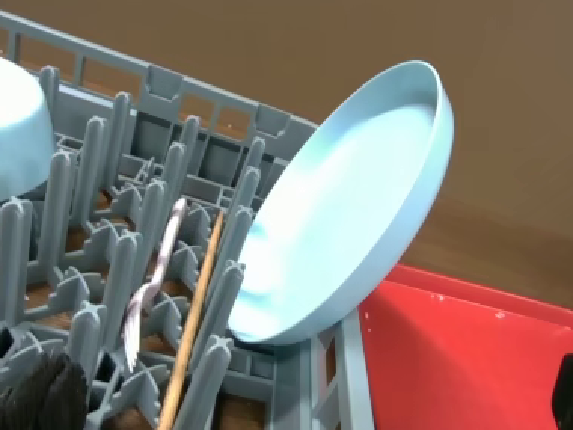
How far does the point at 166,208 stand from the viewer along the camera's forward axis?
1.137 feet

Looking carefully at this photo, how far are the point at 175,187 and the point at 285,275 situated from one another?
0.097 metres

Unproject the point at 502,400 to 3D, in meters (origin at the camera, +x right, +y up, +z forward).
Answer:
(0.166, -0.142, 0.365)

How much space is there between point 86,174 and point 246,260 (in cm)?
12.0

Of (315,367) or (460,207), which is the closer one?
(315,367)

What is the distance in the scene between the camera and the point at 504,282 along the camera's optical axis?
0.523 metres

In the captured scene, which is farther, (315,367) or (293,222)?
(293,222)

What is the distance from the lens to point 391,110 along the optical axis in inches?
12.31

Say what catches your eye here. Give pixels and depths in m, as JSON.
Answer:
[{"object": "chopstick", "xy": [183, 355], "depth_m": 0.273}, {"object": "white fork", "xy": [153, 281], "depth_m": 0.293}, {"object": "pale blue plate", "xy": [350, 205], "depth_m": 0.306}]

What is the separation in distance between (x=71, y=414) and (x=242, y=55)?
52.8 cm

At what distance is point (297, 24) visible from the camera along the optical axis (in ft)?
1.810

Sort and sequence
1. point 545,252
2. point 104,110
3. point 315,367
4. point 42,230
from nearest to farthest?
point 315,367, point 42,230, point 104,110, point 545,252

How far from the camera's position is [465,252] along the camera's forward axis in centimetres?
54.8

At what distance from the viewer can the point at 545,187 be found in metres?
0.658

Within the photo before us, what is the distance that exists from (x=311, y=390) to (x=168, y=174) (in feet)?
0.564

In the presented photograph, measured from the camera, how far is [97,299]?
0.975 feet

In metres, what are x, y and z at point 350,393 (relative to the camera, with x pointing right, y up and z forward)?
(0.025, -0.070, 0.192)

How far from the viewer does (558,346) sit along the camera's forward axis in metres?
0.450
